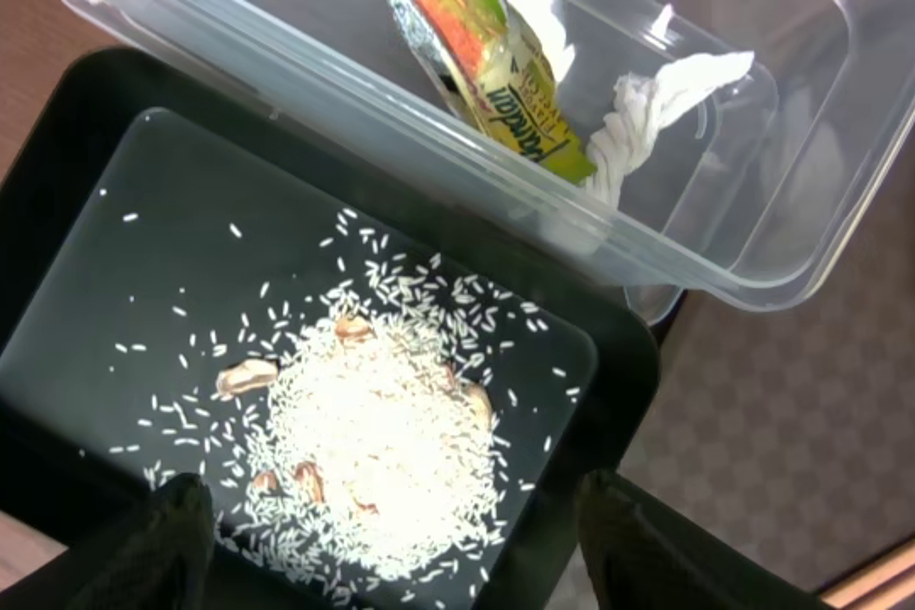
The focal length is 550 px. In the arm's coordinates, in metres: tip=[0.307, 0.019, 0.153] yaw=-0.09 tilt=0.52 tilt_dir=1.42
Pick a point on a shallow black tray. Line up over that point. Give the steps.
Shallow black tray: at (60, 492)
Spot straight below the gripper: (375, 400)
Offset right in the image ≈ -0.139 m
Offset up in the image ≈ -0.042 m
Image right, in the arm's axes = (cos(yaw), sin(yaw)) = (cos(-0.09), sin(-0.09)) = (0.996, -0.090)
Image up, in the arm's axes = (-sin(yaw), cos(yaw)) = (0.090, 0.996)
Move = offset right · image right + offset up · image up = -0.139 · (0.996, -0.090) + (-0.042) · (0.090, 0.996) = (-0.142, -0.029) m
New position = tip + move = (0.307, 0.019) + (-0.142, -0.029) = (0.165, -0.010) m
Distance to move = √((-0.142)² + (-0.029)²) = 0.145 m
Already lined up (within 0.02 m)? 0.145 ≥ 0.02, so no
